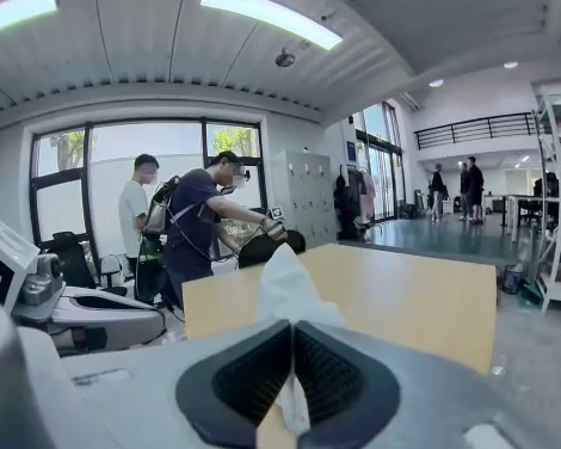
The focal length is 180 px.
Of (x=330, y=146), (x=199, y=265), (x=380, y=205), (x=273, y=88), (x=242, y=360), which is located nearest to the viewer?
(x=242, y=360)

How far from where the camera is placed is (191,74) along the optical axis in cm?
170.3

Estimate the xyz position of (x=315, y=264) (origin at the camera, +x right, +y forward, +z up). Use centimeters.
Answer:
(17.3, 86.6, -19.8)

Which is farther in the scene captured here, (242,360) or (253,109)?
(253,109)

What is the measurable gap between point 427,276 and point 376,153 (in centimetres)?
461.5

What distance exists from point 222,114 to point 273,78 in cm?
85.0

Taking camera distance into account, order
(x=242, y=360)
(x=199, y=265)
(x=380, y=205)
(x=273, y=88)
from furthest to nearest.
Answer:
(x=380, y=205) → (x=273, y=88) → (x=199, y=265) → (x=242, y=360)

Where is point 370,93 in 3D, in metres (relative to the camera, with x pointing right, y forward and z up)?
(1.255, 2.087, 1.900)

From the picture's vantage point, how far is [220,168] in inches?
44.91

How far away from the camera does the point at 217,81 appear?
1.930 meters

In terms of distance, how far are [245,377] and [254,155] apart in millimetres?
2955

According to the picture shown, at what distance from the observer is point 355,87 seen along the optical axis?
219.5cm

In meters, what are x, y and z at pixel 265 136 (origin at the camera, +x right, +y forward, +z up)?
(-0.242, 2.624, 1.344)

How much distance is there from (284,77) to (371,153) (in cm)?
308.5

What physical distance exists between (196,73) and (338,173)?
2799 mm

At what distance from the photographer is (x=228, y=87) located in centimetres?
210.0

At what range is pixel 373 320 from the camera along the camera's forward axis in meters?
0.379

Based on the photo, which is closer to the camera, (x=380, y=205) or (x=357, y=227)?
(x=357, y=227)

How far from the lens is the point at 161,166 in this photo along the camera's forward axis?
2.146 metres

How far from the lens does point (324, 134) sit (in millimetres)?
3140

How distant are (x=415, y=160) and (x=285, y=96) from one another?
438.7cm

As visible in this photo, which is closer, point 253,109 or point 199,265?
point 199,265

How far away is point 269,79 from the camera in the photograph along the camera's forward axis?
2018mm
